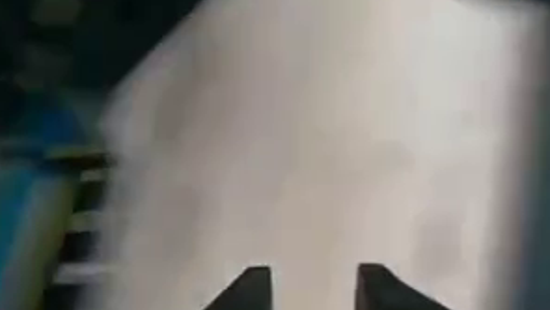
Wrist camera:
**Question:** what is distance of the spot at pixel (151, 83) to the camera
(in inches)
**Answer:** 8.0 inches

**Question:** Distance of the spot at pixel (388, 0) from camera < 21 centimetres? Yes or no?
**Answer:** No

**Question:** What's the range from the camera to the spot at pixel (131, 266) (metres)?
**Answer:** 0.187 metres

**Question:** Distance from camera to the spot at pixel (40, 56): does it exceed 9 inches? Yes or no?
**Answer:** No

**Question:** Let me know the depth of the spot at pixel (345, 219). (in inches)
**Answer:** 9.2 inches

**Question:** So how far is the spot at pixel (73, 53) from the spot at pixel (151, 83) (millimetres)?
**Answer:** 30 millimetres

